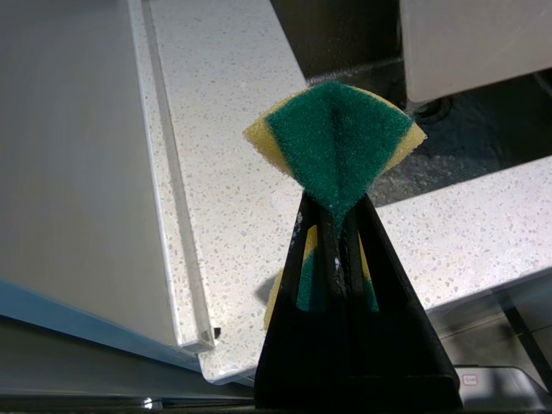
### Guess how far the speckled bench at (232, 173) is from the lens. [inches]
~14.9 in

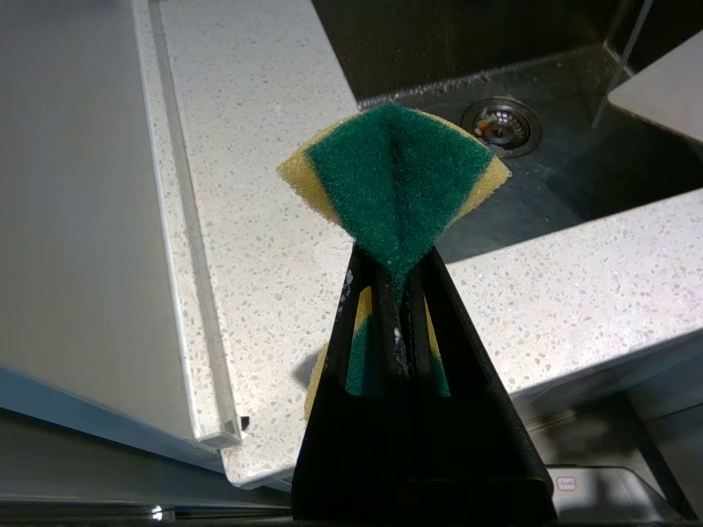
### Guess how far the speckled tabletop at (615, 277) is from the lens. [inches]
~13.7 in

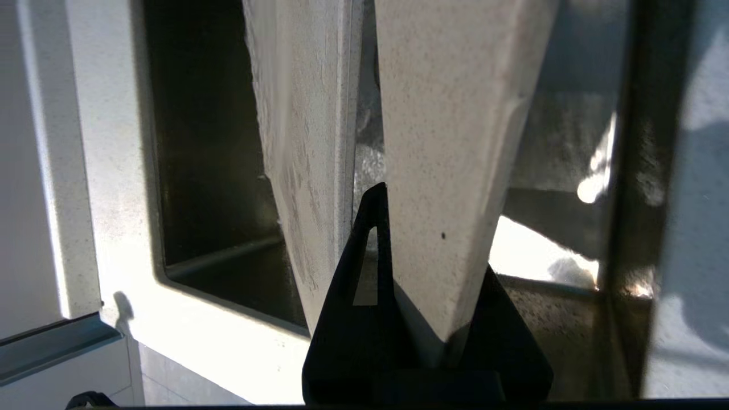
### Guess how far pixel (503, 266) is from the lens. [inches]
~17.2 in

